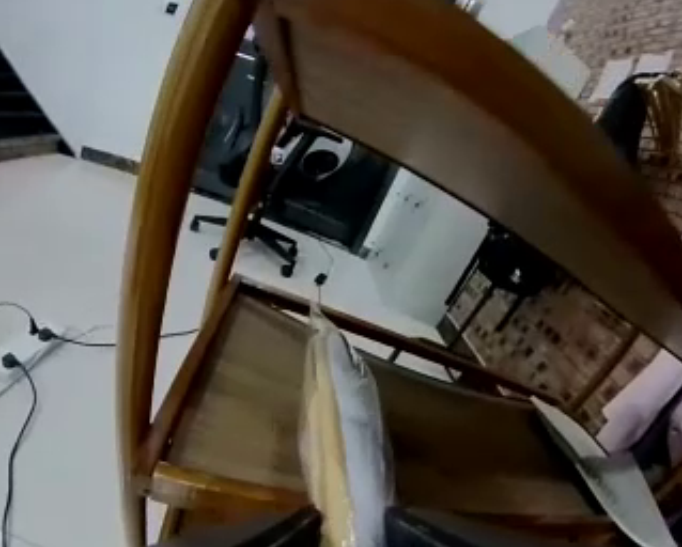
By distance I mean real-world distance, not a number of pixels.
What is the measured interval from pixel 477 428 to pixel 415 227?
1690 mm

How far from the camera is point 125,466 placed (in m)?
0.147

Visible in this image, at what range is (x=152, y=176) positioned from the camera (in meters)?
0.109

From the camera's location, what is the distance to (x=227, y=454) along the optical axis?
181mm

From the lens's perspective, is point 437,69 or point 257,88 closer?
point 437,69

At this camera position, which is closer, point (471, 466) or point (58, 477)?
point (471, 466)

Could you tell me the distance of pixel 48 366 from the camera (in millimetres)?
622

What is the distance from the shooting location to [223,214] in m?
2.232

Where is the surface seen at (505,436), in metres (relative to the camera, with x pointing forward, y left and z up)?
(0.378, -0.233, -0.218)

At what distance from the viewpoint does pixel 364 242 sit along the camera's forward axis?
2.784 meters

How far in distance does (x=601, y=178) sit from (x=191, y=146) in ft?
0.489

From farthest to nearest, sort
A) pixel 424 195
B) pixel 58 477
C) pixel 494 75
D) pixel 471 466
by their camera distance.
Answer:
1. pixel 424 195
2. pixel 58 477
3. pixel 471 466
4. pixel 494 75

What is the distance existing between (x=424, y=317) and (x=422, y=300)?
11.7cm

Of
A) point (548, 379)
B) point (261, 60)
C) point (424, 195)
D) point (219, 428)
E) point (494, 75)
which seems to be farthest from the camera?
point (424, 195)

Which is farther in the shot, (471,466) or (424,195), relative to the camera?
(424,195)

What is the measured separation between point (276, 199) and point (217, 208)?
0.892 m

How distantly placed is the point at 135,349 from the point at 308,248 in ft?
7.693

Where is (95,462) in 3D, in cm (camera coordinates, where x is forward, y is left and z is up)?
(47.8, 50.4, -34.9)

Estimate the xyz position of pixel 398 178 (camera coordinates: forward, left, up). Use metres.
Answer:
(2.611, -0.454, 0.770)

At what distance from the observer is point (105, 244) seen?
1274 millimetres

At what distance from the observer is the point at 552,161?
10.4cm

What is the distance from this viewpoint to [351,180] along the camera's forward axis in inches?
108.19

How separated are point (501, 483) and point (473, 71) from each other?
1.220 ft
